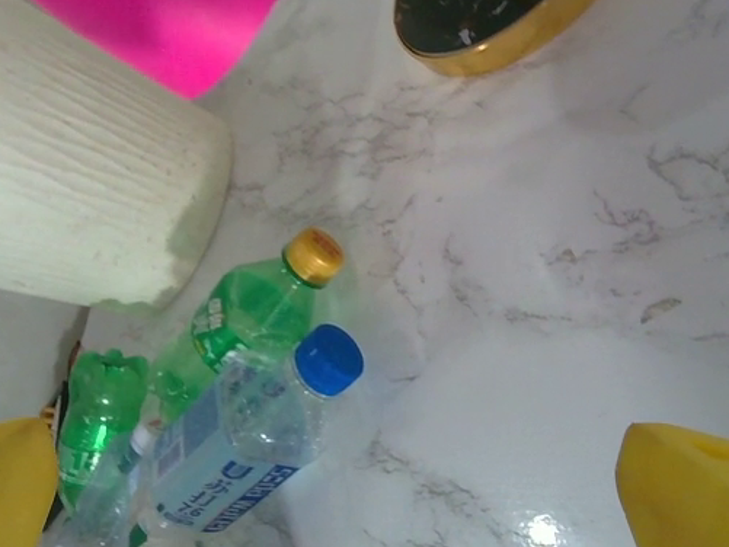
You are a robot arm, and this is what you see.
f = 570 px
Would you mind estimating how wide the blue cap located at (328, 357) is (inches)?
1.2 inches, roughly.
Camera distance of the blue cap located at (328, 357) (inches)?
Somewhere near 10.6 inches.
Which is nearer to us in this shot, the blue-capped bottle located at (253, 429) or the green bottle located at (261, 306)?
I'd say the blue-capped bottle.
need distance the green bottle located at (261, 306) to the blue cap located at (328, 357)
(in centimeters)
6.2 centimeters or so.
